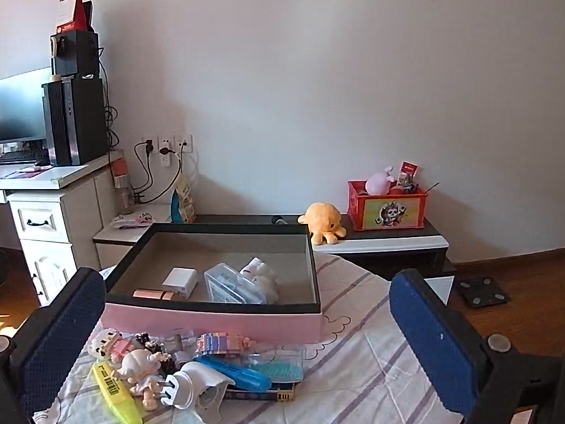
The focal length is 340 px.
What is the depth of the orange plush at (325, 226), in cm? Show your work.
Actual span ≈ 17.9 cm
Opposite edges: (311, 205), (336, 242)
Span in pixels = sqrt((336 - 311)^2 + (242 - 205)^2) = 45 px
Depth = focal length * actual span / span in pixels = 340 * 17.9 / 45 = 135.2 cm
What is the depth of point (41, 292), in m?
1.272
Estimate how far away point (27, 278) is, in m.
1.704
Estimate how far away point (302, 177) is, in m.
1.567
